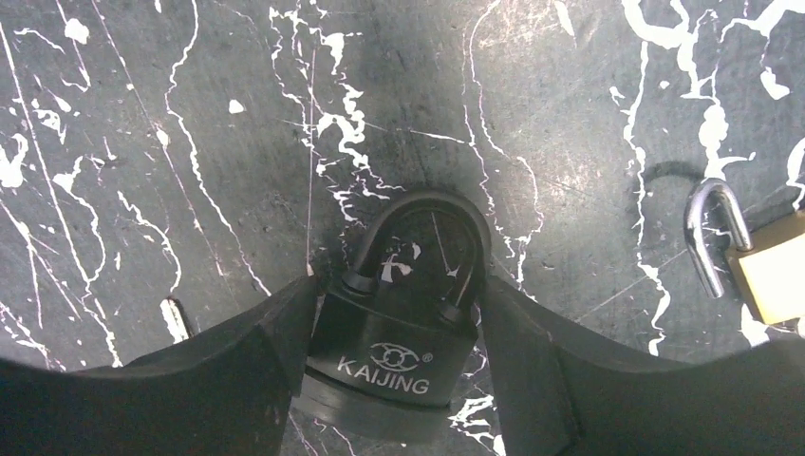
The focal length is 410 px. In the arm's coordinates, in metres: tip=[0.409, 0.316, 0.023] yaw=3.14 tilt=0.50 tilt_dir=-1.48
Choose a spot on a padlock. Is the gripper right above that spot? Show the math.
Padlock: pixel (389, 353)
Spot straight below the gripper: (381, 280)
Offset right in the image ≈ 0.005 m
Offset up in the image ≈ -0.015 m
Image right, in the arm's axes = (cos(yaw), sin(yaw)) = (cos(3.14), sin(3.14)) = (-1.000, 0.002)
Image up, in the arm's axes = (-sin(yaw), cos(yaw)) = (-0.002, -1.000)
Move = offset right · image right + offset up · image up = 0.005 · (-1.000, 0.002) + (-0.015) · (-0.002, -1.000) = (-0.005, 0.015) m
New position = tip + move = (0.409, 0.316) + (-0.005, 0.015) = (0.404, 0.331) m
Distance to move = √((-0.005)² + 0.015²) = 0.016 m
Lined up (within 0.02 m)? 0.016 < 0.02, so yes
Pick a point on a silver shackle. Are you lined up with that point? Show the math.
Silver shackle: pixel (711, 185)
Spot straight below the gripper: (381, 280)
Offset right in the image ≈ 0.103 m
Offset up in the image ≈ 0.038 m
Image right, in the arm's axes = (cos(yaw), sin(yaw)) = (cos(3.14), sin(3.14)) = (-1.000, 0.002)
Image up, in the arm's axes = (-sin(yaw), cos(yaw)) = (-0.002, -1.000)
Move = offset right · image right + offset up · image up = 0.103 · (-1.000, 0.002) + 0.038 · (-0.002, -1.000) = (-0.103, -0.038) m
New position = tip + move = (0.409, 0.316) + (-0.103, -0.038) = (0.306, 0.278) m
Distance to move = √((-0.103)² + (-0.038)²) = 0.110 m
Lined up (within 0.02 m)? 0.110 ≥ 0.02, so no
